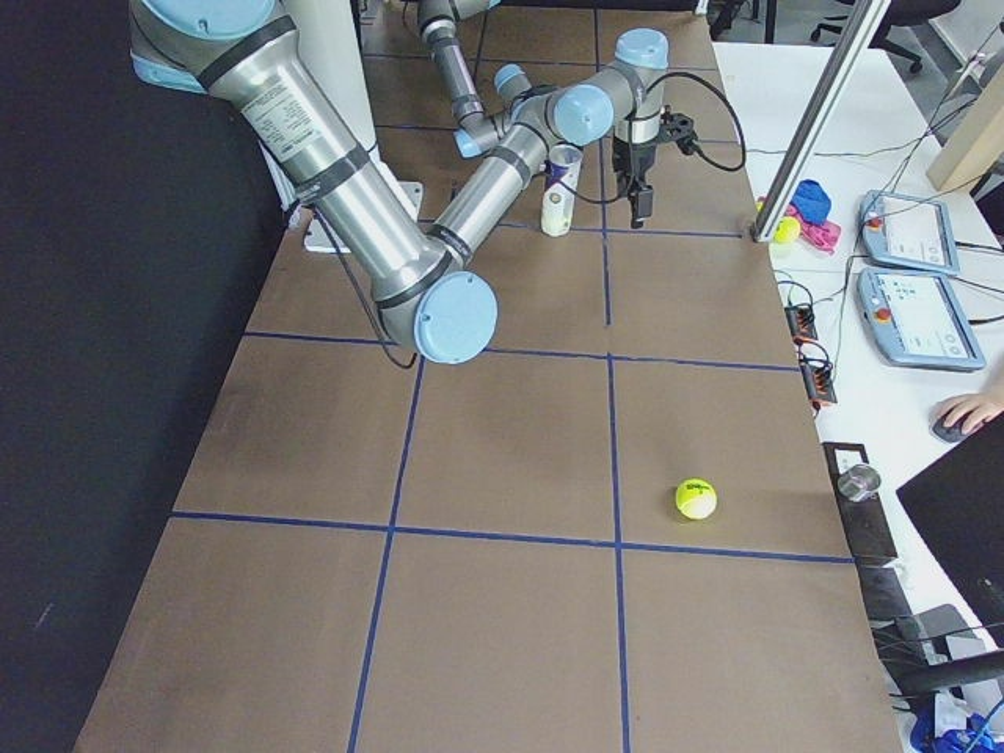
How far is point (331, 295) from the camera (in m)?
1.335
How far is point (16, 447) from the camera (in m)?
0.788
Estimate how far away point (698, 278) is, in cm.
136.7
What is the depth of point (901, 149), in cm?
182.8
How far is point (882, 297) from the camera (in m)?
1.435
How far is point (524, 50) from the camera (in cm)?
198.0
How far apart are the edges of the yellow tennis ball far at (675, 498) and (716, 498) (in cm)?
6.8
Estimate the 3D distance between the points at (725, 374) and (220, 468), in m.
1.021
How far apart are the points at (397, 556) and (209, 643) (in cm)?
31.5
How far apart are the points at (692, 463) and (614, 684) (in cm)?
41.3
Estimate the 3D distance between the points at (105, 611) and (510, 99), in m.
1.340
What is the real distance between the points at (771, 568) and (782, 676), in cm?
16.4
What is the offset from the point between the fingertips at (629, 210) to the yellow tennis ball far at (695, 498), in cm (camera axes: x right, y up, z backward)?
8.9, -52.3, 10.9
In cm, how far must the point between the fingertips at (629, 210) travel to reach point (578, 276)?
28.6
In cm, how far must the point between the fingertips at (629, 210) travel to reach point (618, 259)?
29.9
